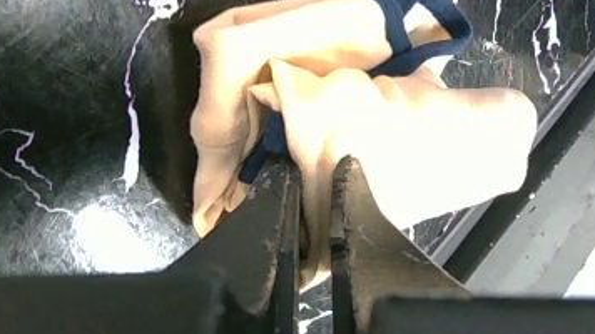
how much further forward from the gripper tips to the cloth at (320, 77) Approximately 0.8 cm.
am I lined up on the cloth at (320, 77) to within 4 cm yes
